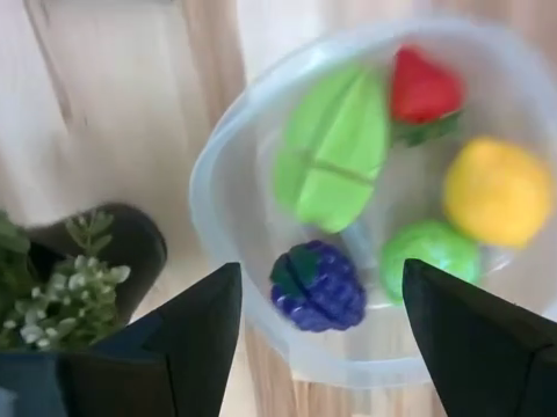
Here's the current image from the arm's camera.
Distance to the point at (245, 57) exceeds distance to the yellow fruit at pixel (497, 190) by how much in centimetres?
The point at (245, 57) is 5.2 centimetres farther back.
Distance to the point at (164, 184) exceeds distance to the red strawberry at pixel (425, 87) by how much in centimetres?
The point at (164, 184) is 9.8 centimetres farther back.
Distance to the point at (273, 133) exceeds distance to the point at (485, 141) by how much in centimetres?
The point at (273, 133) is 6.2 centimetres farther back.
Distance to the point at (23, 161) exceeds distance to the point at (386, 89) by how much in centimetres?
The point at (23, 161) is 11.6 centimetres farther back.
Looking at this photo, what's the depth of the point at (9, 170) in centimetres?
Around 28.4 centimetres.
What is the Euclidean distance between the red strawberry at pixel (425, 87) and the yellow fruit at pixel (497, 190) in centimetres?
5.2 centimetres
